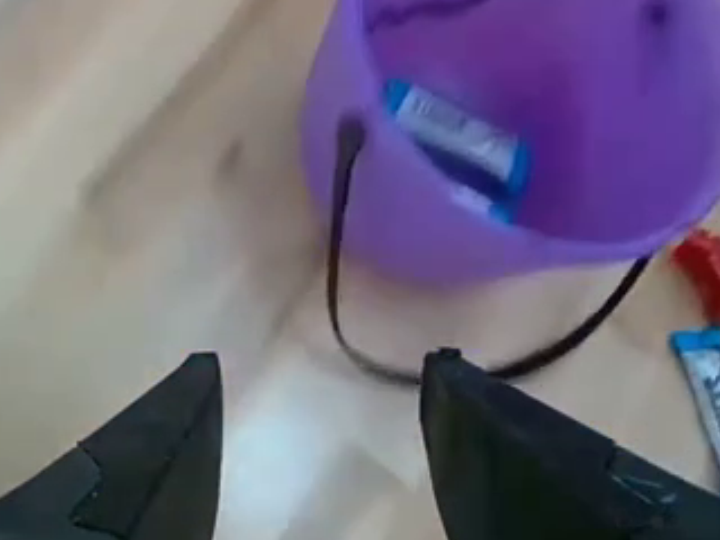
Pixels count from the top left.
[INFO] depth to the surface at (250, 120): 38.6 cm
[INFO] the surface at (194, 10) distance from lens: 39.1 cm
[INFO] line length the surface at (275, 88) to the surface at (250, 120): 2.5 cm
